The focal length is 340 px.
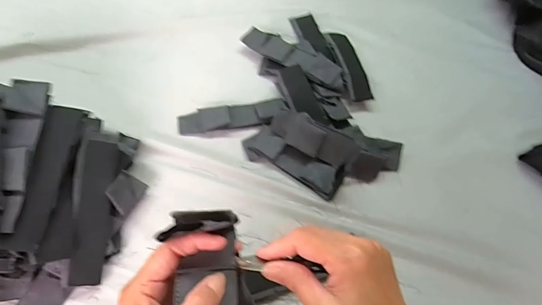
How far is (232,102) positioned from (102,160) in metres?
0.226

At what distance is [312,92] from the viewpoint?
0.577 meters

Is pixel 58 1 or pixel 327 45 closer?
pixel 327 45

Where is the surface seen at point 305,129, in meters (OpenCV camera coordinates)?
(0.053, -0.035, 0.516)

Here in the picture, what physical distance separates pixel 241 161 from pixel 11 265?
0.315 metres

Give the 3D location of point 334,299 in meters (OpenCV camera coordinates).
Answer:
(0.044, 0.102, 0.233)

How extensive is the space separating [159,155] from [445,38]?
633 mm

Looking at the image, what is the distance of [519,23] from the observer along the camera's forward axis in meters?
0.701

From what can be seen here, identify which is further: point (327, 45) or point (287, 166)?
point (327, 45)

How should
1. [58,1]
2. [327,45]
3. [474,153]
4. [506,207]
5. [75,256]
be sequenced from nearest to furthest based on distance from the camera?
[75,256] < [506,207] < [474,153] < [327,45] < [58,1]

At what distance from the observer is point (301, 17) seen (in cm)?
71.1

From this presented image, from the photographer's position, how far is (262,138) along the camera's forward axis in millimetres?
540

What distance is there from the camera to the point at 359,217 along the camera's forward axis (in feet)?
1.616

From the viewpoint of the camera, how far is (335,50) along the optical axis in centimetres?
64.5

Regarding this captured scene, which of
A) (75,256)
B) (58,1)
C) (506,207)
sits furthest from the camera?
(58,1)

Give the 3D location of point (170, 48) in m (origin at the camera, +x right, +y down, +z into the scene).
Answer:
(-0.197, -0.205, 0.661)

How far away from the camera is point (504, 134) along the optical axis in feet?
1.862

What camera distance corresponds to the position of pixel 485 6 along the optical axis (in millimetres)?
773

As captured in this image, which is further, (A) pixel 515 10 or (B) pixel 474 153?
(A) pixel 515 10

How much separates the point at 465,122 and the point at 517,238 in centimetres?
20.2

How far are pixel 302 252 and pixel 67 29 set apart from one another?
0.816m

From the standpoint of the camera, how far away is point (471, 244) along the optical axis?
0.514 m

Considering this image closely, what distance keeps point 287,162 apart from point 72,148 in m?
0.298
